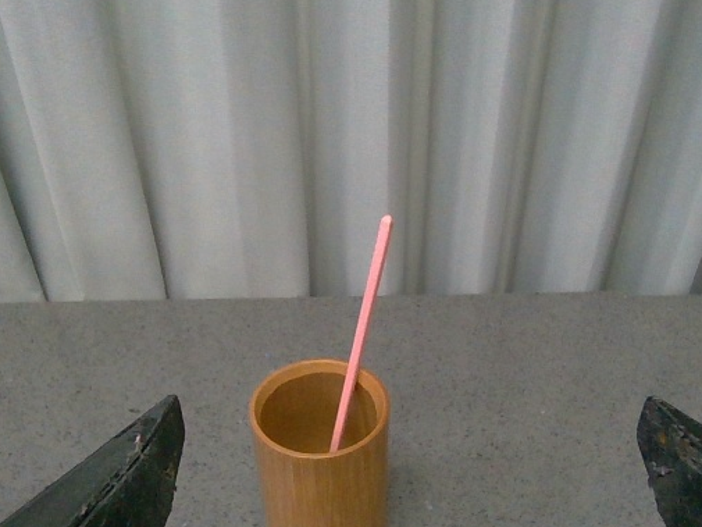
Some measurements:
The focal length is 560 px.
Prompt: depth from camera for the spot at x=439, y=384
Response: 20.4 inches

Prompt: Can you tell how far the spot at x=697, y=437 is from the camera?
Response: 3.3 inches

Prompt: I'd like the distance from the camera to the spot at x=463, y=91.
Response: 22.9 inches

Prompt: Measure the spot at x=445, y=424 to the spot at x=463, y=91, straight line.
Response: 13.3 inches

Prompt: Between the spot at x=467, y=344 and the spot at x=445, y=424, which is nearer the lens?
Response: The spot at x=445, y=424

